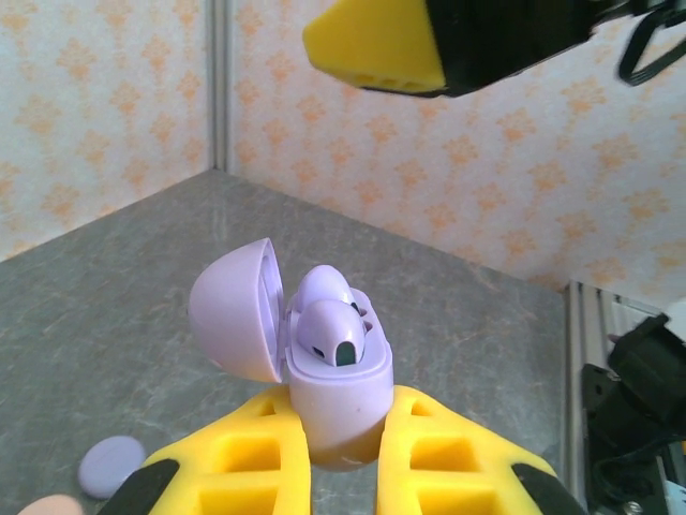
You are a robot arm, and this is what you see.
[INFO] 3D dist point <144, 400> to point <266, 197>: 46.9cm
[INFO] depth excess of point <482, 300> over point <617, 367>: 23.1cm
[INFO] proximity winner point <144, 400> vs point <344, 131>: point <144, 400>
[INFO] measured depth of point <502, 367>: 52.2cm
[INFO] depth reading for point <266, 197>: 80.2cm
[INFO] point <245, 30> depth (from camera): 76.1cm
